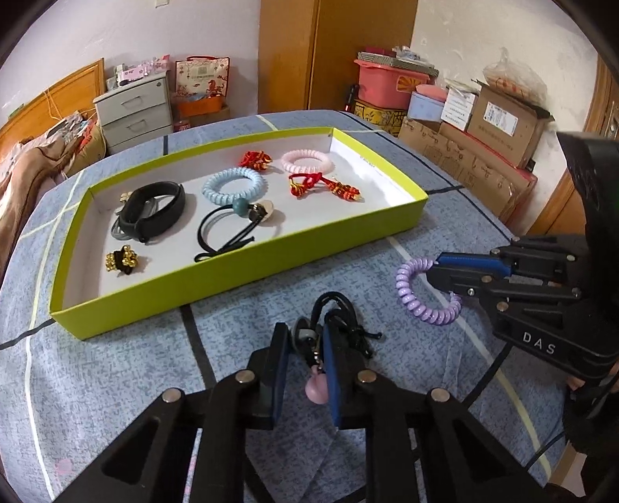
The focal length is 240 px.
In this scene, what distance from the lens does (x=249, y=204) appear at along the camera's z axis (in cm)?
17.6

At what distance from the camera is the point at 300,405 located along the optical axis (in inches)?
3.85

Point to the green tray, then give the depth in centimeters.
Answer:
[237,278], 13.2 centimeters

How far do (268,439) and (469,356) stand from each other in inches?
4.98

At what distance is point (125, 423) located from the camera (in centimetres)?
7.4

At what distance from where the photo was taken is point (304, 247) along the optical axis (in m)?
0.141

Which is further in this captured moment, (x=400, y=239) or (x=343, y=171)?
(x=343, y=171)

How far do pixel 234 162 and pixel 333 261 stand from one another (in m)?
0.151

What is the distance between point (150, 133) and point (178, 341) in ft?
4.313

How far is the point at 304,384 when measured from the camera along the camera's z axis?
0.105 meters

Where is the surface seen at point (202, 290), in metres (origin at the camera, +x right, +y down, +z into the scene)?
(-0.060, 0.021, 0.124)

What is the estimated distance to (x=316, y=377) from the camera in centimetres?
10.1

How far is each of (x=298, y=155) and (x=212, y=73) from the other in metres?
1.426

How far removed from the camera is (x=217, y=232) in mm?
167

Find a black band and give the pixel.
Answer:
[152, 211]

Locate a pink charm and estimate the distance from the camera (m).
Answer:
(316, 388), 0.096 m

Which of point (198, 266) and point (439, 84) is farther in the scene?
point (439, 84)

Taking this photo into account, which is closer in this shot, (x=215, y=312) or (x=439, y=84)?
(x=215, y=312)

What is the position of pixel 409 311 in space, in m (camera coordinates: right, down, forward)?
(0.063, 0.037, 0.140)

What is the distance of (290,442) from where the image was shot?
0.276ft
